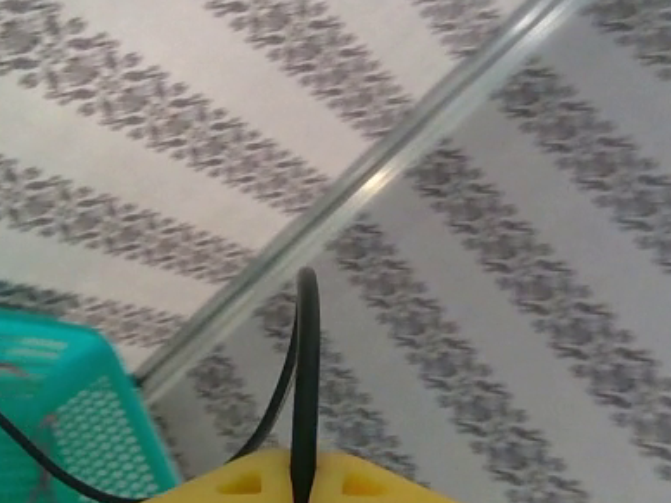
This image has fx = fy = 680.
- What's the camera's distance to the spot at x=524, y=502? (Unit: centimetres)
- 71.3 cm
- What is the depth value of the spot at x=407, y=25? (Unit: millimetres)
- 697 mm
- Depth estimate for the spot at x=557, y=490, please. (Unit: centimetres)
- 70.1 cm
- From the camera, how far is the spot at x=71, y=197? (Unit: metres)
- 0.618 m
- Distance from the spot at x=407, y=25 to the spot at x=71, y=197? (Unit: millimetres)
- 375 mm
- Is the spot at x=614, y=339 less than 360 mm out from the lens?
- no
